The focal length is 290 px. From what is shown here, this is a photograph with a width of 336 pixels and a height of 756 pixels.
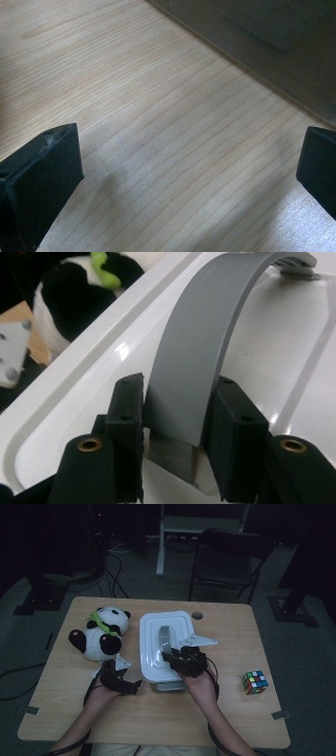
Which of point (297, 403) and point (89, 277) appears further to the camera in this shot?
point (89, 277)

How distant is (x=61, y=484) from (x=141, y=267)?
0.288 meters

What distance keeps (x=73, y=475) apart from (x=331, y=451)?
10.6 cm

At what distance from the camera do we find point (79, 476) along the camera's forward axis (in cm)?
6.1

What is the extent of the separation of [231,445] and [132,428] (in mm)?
26

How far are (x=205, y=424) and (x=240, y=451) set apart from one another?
1.8 cm

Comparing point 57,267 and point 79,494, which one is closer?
point 79,494

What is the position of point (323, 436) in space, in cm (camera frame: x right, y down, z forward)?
(6.6, 2.5, 13.0)

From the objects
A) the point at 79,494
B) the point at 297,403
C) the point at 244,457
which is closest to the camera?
the point at 79,494

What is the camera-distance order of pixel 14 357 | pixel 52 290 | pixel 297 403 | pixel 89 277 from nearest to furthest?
pixel 297 403
pixel 14 357
pixel 52 290
pixel 89 277

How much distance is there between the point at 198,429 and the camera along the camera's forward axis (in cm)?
9.4

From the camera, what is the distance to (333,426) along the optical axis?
5.21 inches

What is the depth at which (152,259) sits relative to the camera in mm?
328

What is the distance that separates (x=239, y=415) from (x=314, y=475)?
0.022m

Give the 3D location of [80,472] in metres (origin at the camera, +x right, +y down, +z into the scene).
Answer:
(-0.019, 0.020, 0.062)

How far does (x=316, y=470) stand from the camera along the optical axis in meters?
0.068

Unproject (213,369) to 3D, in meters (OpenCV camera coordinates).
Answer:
(0.014, -0.003, 0.094)

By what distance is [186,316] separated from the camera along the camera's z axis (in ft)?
0.346

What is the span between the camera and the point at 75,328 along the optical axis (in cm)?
29.1

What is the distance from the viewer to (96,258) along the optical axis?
303 mm

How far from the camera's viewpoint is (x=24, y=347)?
189 mm

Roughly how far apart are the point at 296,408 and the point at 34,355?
339mm

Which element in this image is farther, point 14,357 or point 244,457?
point 14,357
